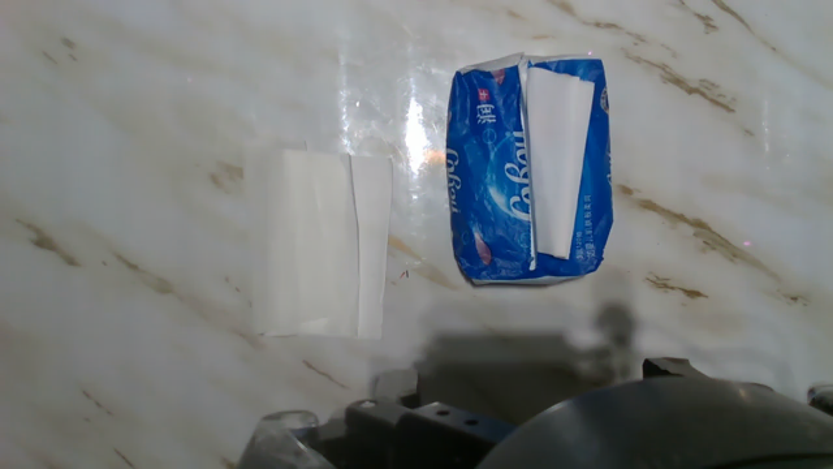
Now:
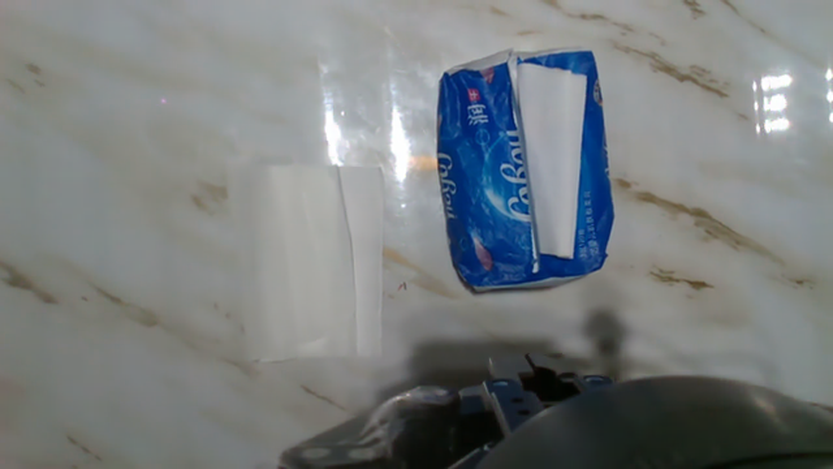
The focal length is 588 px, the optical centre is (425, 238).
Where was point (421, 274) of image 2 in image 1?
[423, 263]
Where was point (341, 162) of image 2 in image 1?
[353, 151]
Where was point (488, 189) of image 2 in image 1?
[492, 187]
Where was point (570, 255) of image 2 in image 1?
[566, 256]
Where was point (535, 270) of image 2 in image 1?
[532, 267]
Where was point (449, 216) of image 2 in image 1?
[453, 210]
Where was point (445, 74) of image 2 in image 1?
[458, 73]
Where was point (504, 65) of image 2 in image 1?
[514, 68]
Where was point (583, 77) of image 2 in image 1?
[591, 84]
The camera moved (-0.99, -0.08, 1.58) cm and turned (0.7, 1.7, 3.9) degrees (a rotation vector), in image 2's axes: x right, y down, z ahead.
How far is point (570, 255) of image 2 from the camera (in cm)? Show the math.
In image 1: (566, 256)
Lens distortion: small
Without the rotation = (566, 256) rotated by (-0.7, -1.7, -3.9) degrees = (549, 254)
Parallax in x = 549 − 570 = -21 px
Pixels from centre = 549 − 425 = 124 px
Depth = (focal length × move right − pixels from centre × move ahead) ÷ parallax = (588 × (-0.99) − 124 × 1.58) ÷ (-21) = (-582.12 − 195.92) ÷ (-21) = -778.04 ÷ (-21) = 37.0 cm
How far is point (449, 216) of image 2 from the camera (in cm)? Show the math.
In image 1: (453, 210)
Lens distortion: small
Without the rotation = (453, 210) rotated by (-0.7, -1.7, -3.9) degrees = (434, 216)
Parallax in x = 434 − 449 = -15 px
Pixels from centre = 434 − 425 = 9 px
Depth = (focal length × move right − pixels from centre × move ahead) ÷ parallax = (588 × (-0.99) − 9 × 1.58) ÷ (-15) = (-582.12 − 14.22) ÷ (-15) = -596.34 ÷ (-15) = 39.8 cm
